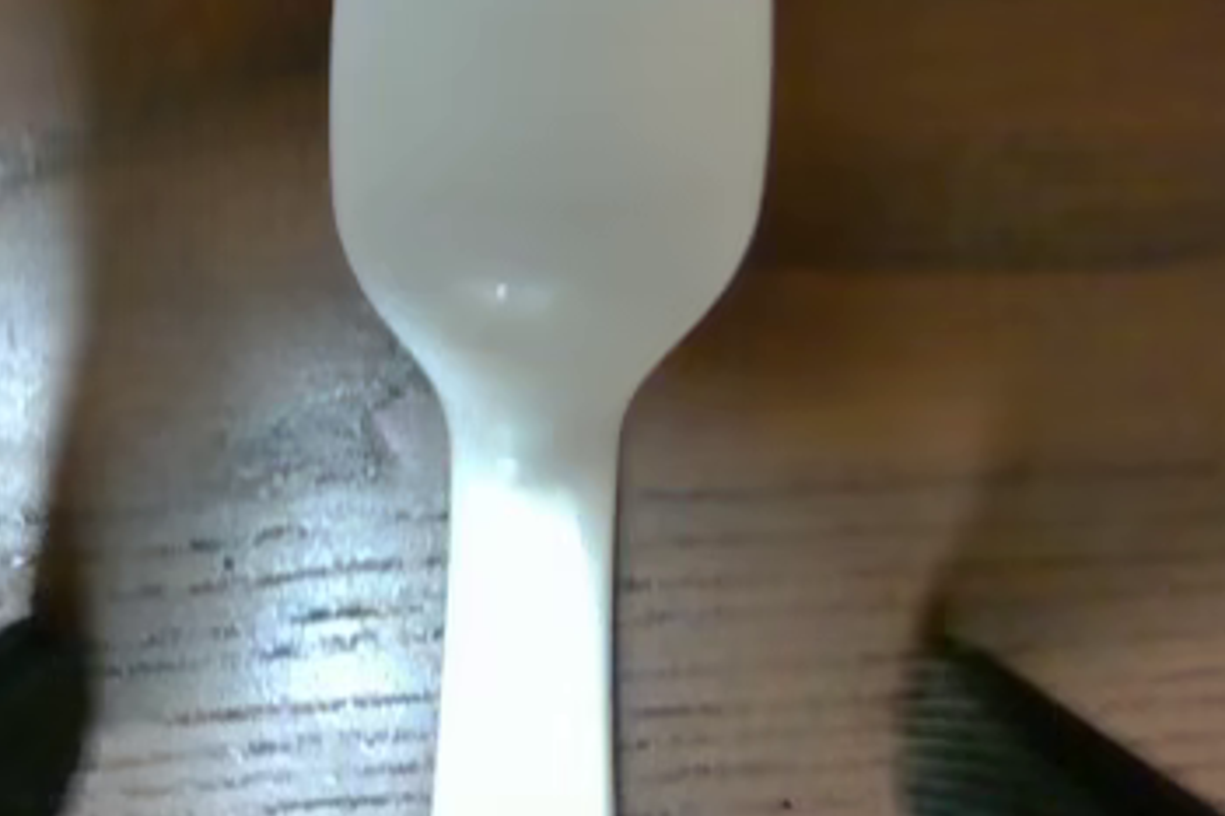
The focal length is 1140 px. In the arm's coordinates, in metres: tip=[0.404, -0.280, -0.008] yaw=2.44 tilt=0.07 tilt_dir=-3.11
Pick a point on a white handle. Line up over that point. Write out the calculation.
White handle: pixel (523, 740)
Spot straight below the gripper: (484, 709)
Gap right in the image ≈ 0.004 m
Gap up in the image ≈ -0.003 m
Image right, in the arm's axes = (cos(yaw), sin(yaw)) = (cos(2.44), sin(2.44)) = (-0.764, 0.645)
Image up, in the arm's axes = (-sin(yaw), cos(yaw)) = (-0.645, -0.764)
Move = gap right * image right + gap up * image up = 0.004 * (-0.764, 0.645) + (-0.003) * (-0.645, -0.764) = (-0.001, 0.005) m
New position = tip + move = (0.404, -0.280) + (-0.001, 0.005) = (0.403, -0.275) m
Distance to move = sqrt((-0.001)^2 + 0.005^2) = 0.005 m
Lined up to begin with (within 0.02 m)? 0.005 < 0.02, so yes
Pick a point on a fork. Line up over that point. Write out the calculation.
Fork: pixel (547, 36)
Spot straight below the gripper: (484, 709)
Gap right in the image ≈ 0.004 m
Gap up in the image ≈ 0.057 m
Image right, in the arm's axes = (cos(yaw), sin(yaw)) = (cos(2.44), sin(2.44)) = (-0.764, 0.645)
Image up, in the arm's axes = (-sin(yaw), cos(yaw)) = (-0.645, -0.764)
Move = gap right * image right + gap up * image up = 0.004 * (-0.764, 0.645) + 0.057 * (-0.645, -0.764) = (-0.040, -0.041) m
New position = tip + move = (0.404, -0.280) + (-0.040, -0.041) = (0.364, -0.321) m
Distance to move = sqrt((-0.040)^2 + (-0.041)^2) = 0.057 m
Lined up to begin with (within 0.02 m)? 0.057 >= 0.02, so no
